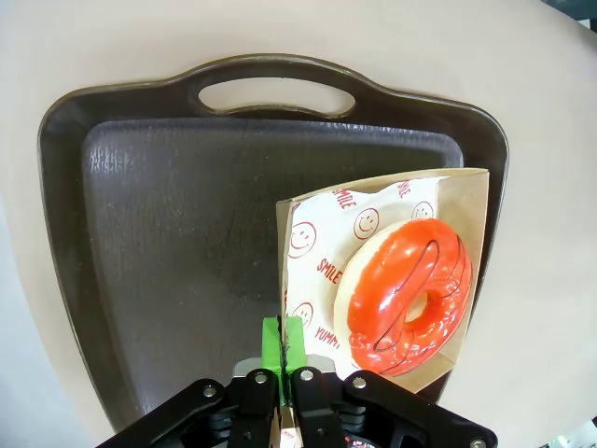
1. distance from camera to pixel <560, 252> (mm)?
245 mm
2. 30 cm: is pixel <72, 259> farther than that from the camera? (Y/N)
N
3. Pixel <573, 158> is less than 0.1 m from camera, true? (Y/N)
N
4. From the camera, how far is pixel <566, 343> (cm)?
29.2 cm
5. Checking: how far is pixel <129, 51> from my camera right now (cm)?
17.2 cm
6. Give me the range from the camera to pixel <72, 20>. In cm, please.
15.8 cm
